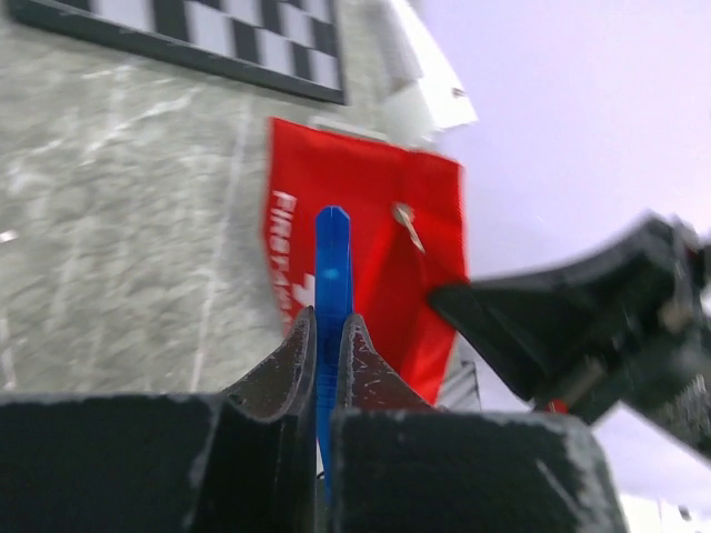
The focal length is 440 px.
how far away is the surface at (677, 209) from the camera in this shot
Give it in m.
around 0.566 m

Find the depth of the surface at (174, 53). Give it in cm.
around 32.1 cm

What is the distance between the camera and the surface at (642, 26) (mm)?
around 565 mm

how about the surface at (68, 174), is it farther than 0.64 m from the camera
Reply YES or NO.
NO

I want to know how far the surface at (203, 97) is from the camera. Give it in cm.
around 36.1 cm

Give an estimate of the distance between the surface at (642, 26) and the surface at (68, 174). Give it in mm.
around 683 mm

